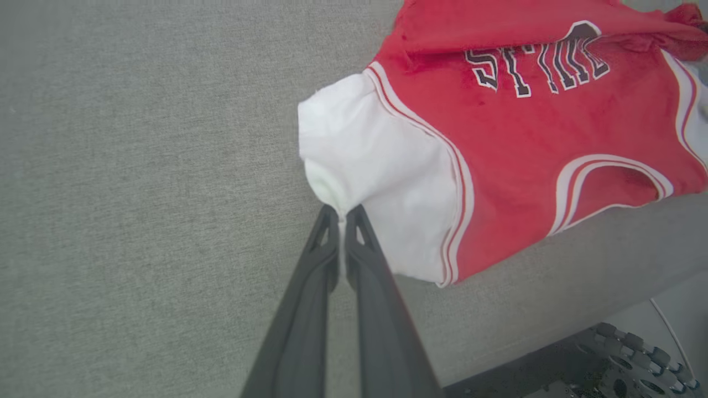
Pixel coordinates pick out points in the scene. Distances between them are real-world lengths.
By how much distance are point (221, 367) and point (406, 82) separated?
228 millimetres

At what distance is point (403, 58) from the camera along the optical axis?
0.677 ft

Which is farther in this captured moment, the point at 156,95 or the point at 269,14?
the point at 269,14

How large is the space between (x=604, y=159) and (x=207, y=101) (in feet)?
1.00

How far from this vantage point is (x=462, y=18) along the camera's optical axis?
8.79 inches

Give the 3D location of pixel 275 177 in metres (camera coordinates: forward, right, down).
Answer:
(0.183, -0.051, -0.008)

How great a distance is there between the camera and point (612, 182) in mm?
200

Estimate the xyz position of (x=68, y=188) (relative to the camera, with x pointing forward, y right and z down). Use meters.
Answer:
(0.166, -0.182, -0.001)

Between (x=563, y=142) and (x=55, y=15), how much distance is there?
430 mm

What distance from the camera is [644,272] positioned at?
8.45 inches

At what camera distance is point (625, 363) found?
1.153 feet

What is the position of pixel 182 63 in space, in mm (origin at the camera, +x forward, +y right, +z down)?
(200, -127, -95)

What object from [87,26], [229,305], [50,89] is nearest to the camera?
[229,305]

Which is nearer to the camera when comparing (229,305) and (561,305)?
(229,305)

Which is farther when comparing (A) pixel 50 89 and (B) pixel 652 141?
(B) pixel 652 141

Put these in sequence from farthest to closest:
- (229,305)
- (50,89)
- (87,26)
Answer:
(87,26), (50,89), (229,305)

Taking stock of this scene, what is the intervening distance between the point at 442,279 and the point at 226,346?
138mm

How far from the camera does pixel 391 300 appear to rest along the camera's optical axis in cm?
6.4

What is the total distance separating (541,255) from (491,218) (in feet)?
0.19

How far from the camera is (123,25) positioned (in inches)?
8.18

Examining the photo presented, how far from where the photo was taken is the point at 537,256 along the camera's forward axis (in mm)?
201

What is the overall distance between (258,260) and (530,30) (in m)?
0.28

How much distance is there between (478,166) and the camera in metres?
0.20
